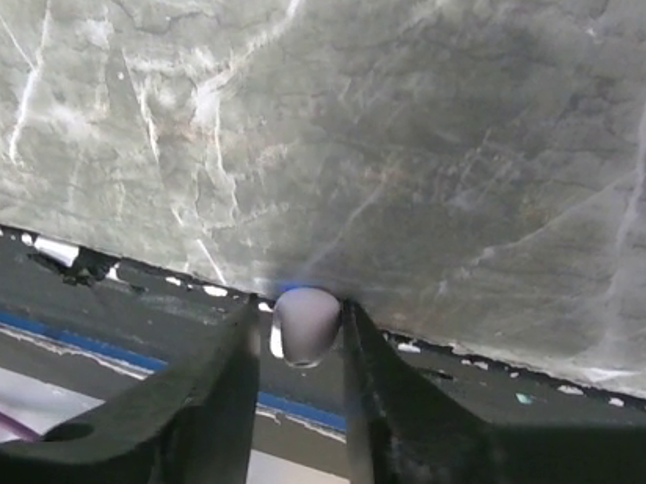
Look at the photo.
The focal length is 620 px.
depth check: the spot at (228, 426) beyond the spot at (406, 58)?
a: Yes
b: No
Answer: a
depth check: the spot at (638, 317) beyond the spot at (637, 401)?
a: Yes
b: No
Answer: b
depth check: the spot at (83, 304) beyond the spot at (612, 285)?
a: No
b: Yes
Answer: b
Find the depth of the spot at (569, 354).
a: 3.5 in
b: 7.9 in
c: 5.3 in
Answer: c
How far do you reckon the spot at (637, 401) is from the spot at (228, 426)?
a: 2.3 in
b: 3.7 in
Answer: b
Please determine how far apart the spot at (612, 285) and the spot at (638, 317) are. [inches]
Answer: 0.4 in.
